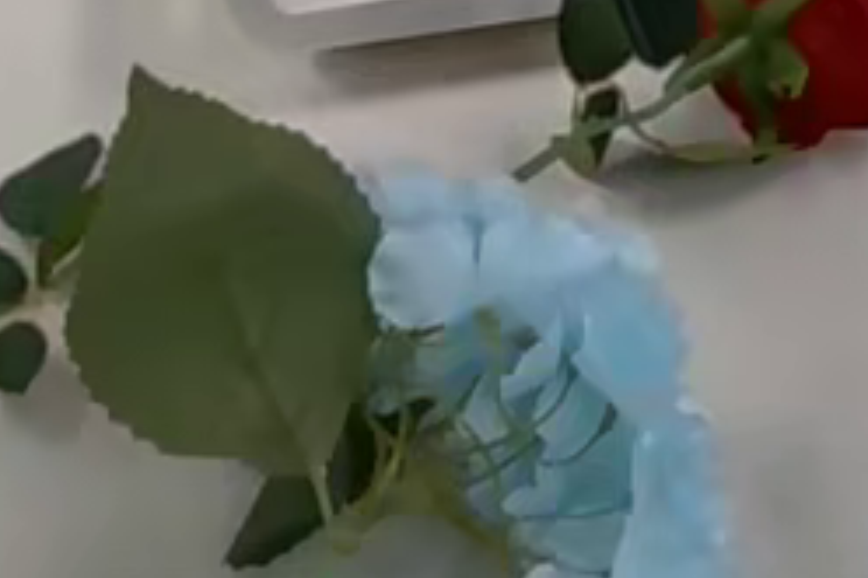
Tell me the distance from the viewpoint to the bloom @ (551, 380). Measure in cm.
That's 36.3 cm.
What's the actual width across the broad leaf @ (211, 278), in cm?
Just about 7.4 cm.
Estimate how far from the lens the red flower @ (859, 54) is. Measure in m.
The red flower @ (859, 54) sits about 0.523 m away.
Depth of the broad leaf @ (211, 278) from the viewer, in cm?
Around 34.3 cm.
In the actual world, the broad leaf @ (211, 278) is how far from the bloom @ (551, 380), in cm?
I'd say 9.0 cm.
